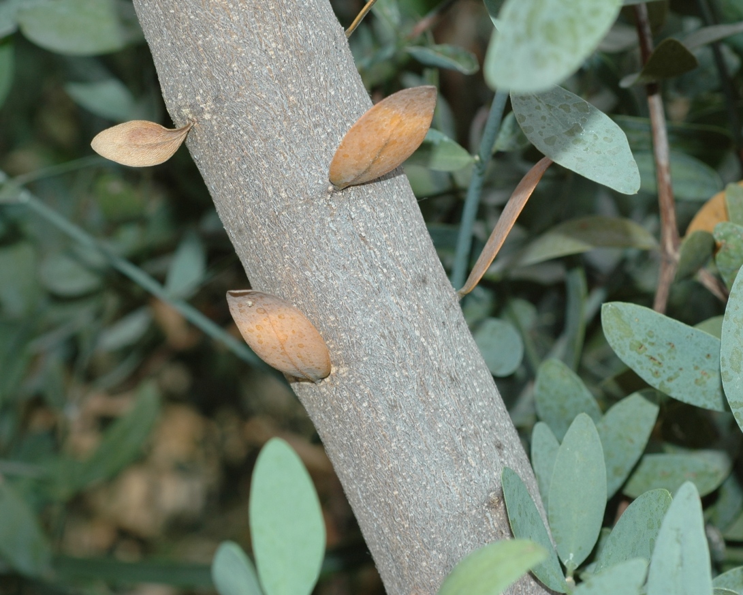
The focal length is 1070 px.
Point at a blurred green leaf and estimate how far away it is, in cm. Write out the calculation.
Pixel: (564, 485)
Edges: (572, 571), (584, 414)
Size in pixels = sqrt((584 - 572)**2 + (571 - 414)**2) = 157 px
Real size ~ 3.3 cm
Depth = focal length * real size / size in pixels = 1070 * 3.3 / 157 = 22.5 cm
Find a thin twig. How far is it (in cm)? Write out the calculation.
Pixel: (661, 171)
Edges: (643, 4), (663, 311)
Size in pixels = sqrt((663 - 643)**2 + (311 - 4)**2) = 308 px
Real size ~ 8.0 cm
Depth = focal length * real size / size in pixels = 1070 * 8.0 / 308 = 27.8 cm
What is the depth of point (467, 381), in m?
0.222
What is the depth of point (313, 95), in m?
0.212
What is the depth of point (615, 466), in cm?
25.1
